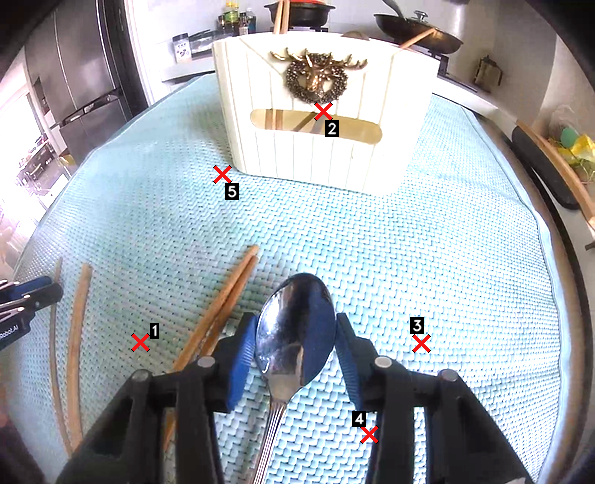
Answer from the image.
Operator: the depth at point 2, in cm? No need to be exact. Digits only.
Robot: 13
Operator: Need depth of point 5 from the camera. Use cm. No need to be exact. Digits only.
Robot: 21
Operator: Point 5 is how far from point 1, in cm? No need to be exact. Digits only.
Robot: 17
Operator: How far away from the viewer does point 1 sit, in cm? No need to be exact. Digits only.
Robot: 12
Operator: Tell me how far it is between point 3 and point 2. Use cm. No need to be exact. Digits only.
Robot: 16
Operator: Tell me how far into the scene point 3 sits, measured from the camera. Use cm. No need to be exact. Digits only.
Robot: 12
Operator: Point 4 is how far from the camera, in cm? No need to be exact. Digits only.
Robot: 9
